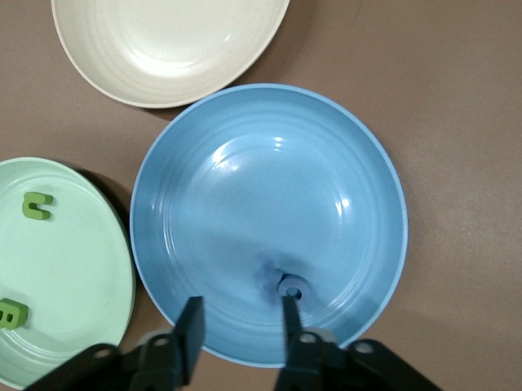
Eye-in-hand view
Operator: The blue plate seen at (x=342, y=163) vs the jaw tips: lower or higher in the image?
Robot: Higher
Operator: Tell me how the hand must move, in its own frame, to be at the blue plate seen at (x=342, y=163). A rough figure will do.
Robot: Right 7 cm, up 8 cm and forward 6 cm
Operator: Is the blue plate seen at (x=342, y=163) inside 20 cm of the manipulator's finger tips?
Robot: Yes
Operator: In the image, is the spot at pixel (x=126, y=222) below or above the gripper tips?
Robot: Above
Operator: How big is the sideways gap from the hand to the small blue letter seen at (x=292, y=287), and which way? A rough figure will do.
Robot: Right 3 cm
